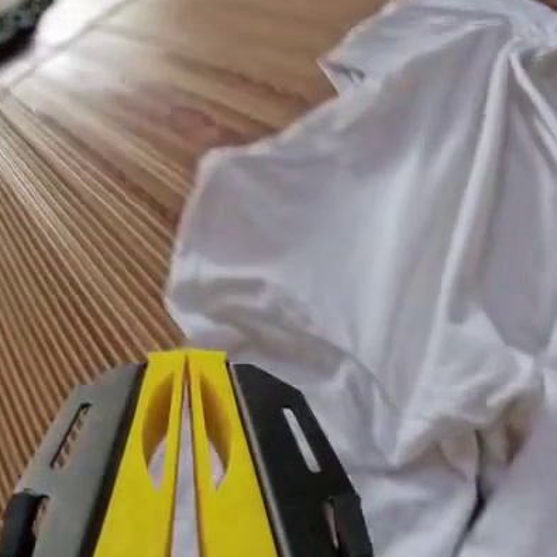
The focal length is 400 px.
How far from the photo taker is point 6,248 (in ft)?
1.61

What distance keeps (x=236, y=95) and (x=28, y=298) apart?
0.40m

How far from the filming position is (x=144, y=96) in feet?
1.97

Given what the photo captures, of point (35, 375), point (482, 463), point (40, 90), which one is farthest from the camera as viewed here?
point (40, 90)

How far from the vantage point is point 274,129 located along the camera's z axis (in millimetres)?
490

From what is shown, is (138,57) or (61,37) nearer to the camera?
(138,57)

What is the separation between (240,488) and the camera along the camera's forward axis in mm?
74

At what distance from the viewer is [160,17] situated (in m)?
0.77

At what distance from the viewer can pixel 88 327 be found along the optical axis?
0.39 meters

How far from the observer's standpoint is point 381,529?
0.25 metres

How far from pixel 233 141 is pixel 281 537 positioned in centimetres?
48.5

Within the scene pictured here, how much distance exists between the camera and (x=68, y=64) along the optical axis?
76.6cm

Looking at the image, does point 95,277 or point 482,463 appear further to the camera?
point 95,277

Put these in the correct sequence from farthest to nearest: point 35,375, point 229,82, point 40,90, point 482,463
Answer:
point 40,90 > point 229,82 > point 35,375 > point 482,463

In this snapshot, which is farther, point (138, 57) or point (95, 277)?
point (138, 57)

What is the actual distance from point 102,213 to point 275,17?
479 millimetres

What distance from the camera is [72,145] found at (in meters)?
0.58

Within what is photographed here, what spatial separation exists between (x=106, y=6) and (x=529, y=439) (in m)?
1.26

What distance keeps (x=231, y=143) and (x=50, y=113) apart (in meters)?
0.43

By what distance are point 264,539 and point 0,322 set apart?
500 mm

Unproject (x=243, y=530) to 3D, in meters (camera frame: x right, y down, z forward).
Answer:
(-0.005, 0.047, 0.065)

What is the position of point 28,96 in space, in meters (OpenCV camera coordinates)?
(-0.521, -0.434, 0.738)

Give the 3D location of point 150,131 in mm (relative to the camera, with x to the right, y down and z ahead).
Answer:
(-174, -217, 545)
